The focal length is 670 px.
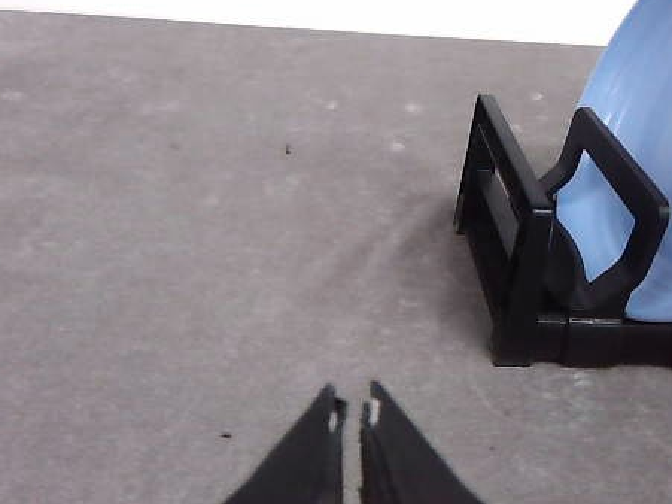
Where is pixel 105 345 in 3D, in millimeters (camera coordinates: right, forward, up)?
(-101, 300, -41)

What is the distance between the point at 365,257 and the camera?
0.365m

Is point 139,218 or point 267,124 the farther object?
point 267,124

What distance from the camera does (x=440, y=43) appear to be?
26.94 inches

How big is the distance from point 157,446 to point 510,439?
135 mm

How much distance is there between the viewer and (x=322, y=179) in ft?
1.428

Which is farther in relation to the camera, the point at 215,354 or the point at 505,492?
the point at 215,354

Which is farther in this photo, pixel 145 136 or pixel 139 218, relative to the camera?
pixel 145 136

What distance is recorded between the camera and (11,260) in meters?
0.348

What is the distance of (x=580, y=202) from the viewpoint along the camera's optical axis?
1.200 feet

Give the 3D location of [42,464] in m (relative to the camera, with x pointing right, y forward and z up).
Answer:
(-0.105, 0.248, -0.076)

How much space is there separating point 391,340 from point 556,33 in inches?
20.21

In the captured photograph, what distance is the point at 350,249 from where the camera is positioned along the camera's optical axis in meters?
0.370

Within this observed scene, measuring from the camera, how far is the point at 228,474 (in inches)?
9.73

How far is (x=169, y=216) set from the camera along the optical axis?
39.0cm

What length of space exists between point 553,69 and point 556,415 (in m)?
0.445

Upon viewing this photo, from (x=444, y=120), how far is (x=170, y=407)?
0.338 meters

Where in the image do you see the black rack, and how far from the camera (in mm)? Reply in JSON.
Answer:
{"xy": [511, 260], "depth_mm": 275}
